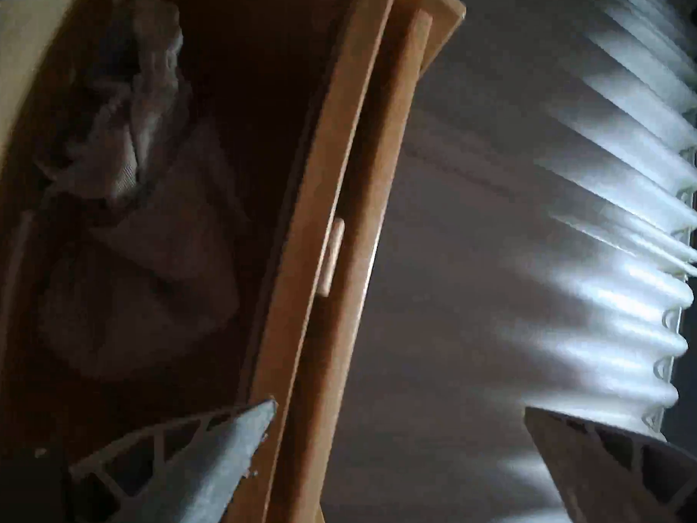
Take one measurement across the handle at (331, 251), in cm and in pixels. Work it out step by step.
Real size ≈ 4.2 cm
Endpoints: (320, 296), (340, 218)
Apparent size = √((340 - 320)² + (296 - 218)²) = 81 px
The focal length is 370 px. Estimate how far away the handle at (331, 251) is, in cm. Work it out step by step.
Distance from the camera = focal length · real size / apparent size = 370 · 4.2 / 81 = 19.2 cm
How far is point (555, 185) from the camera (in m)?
1.28
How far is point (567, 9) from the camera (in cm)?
127.4
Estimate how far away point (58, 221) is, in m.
0.20
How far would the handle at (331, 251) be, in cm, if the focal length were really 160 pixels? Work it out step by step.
Distance from the camera = focal length · real size / apparent size = 160 · 4.2 / 81 = 8.3 cm
